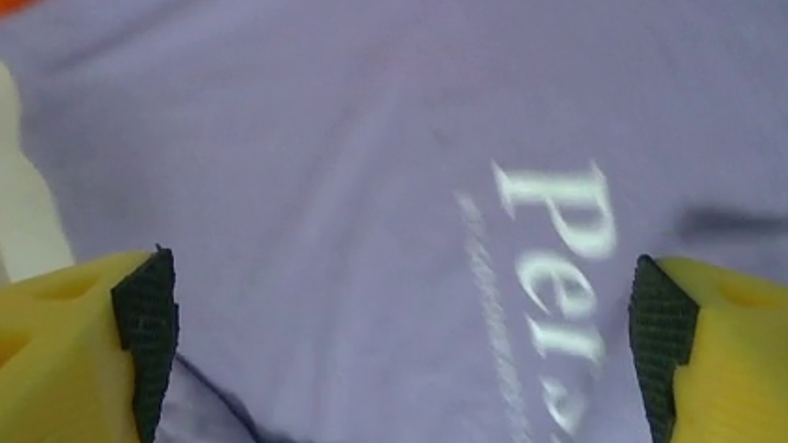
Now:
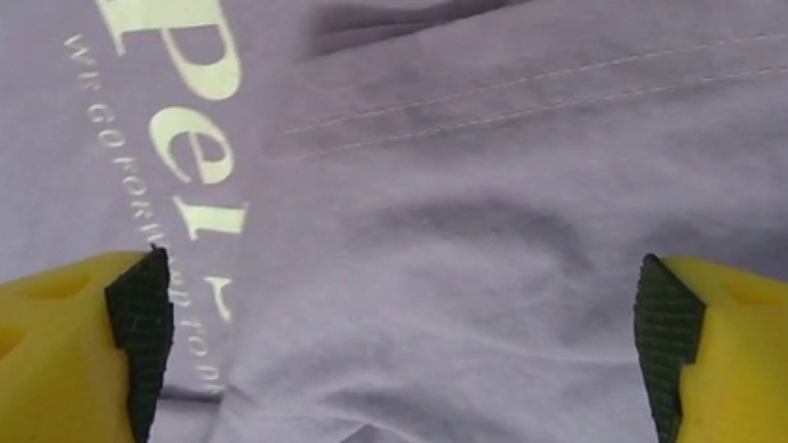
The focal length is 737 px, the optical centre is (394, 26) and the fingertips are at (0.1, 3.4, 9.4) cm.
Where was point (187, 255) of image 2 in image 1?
[532, 367]
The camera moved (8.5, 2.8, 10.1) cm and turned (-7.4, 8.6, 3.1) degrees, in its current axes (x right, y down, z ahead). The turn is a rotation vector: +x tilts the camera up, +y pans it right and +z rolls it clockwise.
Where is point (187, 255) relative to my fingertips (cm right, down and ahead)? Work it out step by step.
Same point in image 1: (532, 367)
Lens distortion: small
With the camera's turn undone = (532, 367) rotated by (7.4, -8.6, -3.1) degrees = (430, 248)
Shift in x = 430 - 187 = 243 px
Pixels from centre = 430 - 394 = 36 px
Depth = (focal length * move right - pixels from centre * move ahead) / shift = (737 * 8.5 - 36 * 10.1) / 243 = (6264.5 - 363.6) / 243 = 5900.9 / 243 = 24.3 cm
Right of the camera = (x - centre x) * depth / focal length = (187 - 394) * 24.3 / 737 = -6.8 cm
Down from the camera = (y - centre y) * depth / focal length = (255 - 26) * 24.3 / 737 = 7.6 cm
From the fingertips = (right, down, depth) - fingertips = (-6.8, 7.6, 24.3) - (0.1, 3.4, 9.4) = (-6.9, 4.2, 14.9) cm
Between the fingers? no
